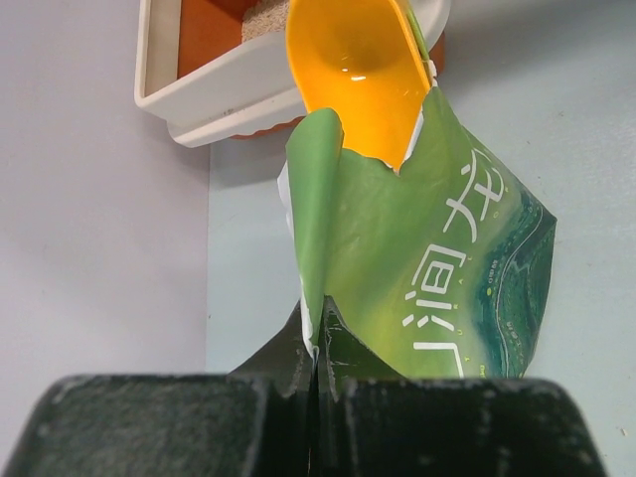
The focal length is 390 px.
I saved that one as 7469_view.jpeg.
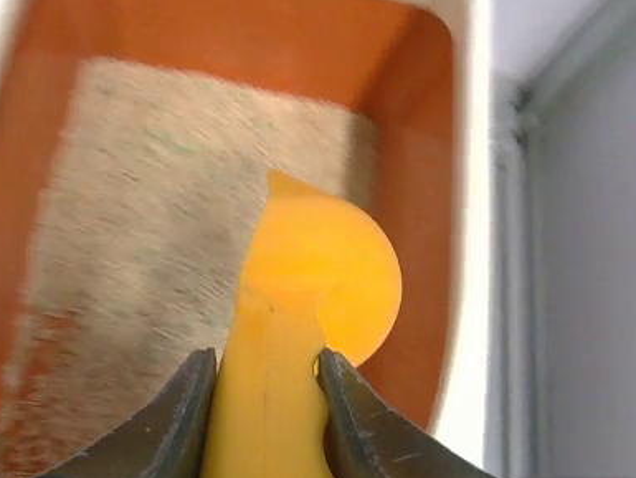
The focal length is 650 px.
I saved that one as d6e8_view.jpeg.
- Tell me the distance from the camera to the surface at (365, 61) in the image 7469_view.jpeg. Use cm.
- 19.4cm
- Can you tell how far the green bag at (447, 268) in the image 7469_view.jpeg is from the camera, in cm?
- 20.7cm
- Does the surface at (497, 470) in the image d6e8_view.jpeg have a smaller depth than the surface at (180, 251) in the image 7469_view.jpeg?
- yes
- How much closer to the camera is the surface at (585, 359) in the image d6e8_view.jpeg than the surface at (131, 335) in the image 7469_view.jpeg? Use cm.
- 7.1cm
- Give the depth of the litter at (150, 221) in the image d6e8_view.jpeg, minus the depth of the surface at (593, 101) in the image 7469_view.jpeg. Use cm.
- 8.3cm
